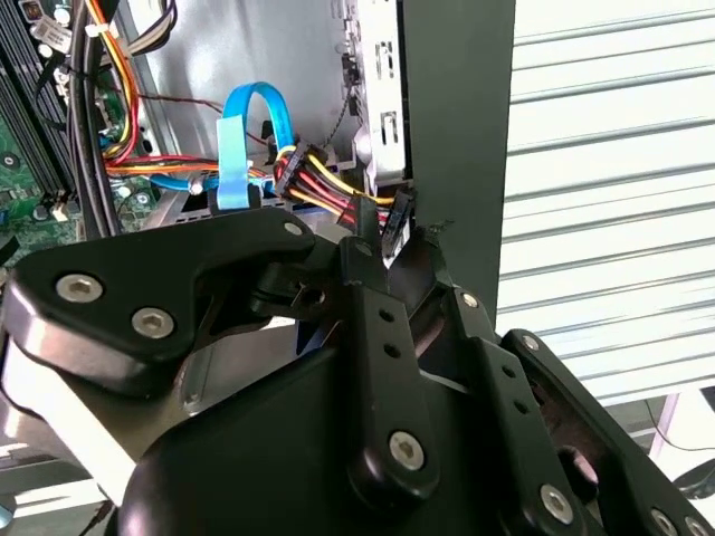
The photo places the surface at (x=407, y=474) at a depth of 6 cm.
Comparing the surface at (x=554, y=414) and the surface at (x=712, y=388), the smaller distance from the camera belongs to the surface at (x=554, y=414).
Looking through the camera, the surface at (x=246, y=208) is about 12 cm away.
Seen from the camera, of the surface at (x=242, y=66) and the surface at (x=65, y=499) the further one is the surface at (x=65, y=499).
